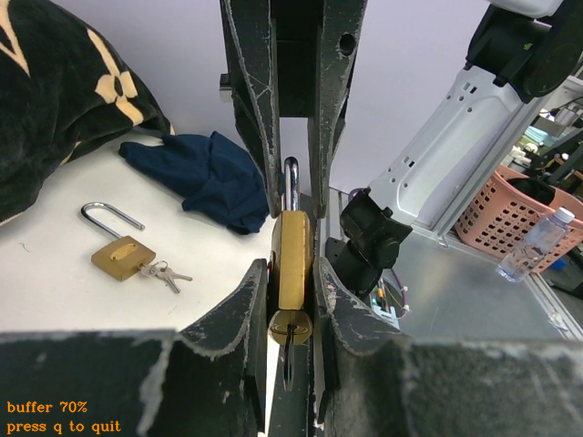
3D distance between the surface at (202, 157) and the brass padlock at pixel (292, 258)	20.9 inches.
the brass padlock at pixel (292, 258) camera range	5.0 inches.
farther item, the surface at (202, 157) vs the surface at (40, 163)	The surface at (202, 157).
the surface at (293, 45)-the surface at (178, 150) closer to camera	The surface at (293, 45).
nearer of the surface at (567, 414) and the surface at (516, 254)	The surface at (567, 414).
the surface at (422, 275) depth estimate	26.0 inches.
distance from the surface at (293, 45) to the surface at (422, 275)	22.4 inches.
